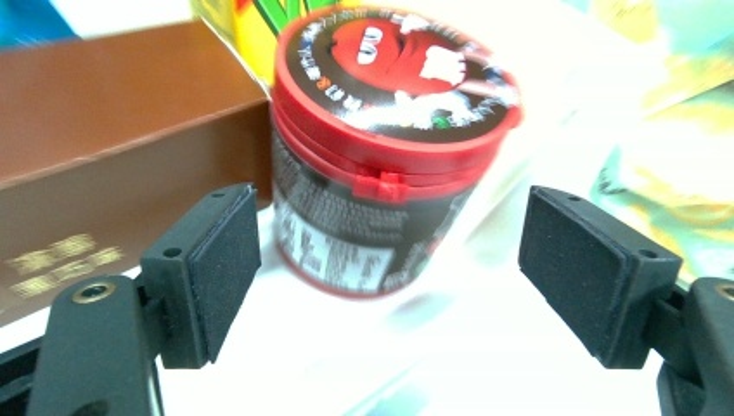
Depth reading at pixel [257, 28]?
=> 145 millimetres or so.
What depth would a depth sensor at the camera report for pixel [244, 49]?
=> Estimated at 147 millimetres.
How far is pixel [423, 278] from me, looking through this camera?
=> Close to 143 millimetres.
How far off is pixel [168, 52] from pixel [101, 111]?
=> 30 millimetres
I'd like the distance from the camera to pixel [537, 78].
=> The camera is 132 millimetres from pixel [537, 78].
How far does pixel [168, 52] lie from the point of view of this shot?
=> The camera is 115 millimetres from pixel [168, 52].
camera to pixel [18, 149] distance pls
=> It's roughly 87 millimetres from the lens.
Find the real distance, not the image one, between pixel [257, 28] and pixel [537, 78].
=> About 107 millimetres, straight-line.
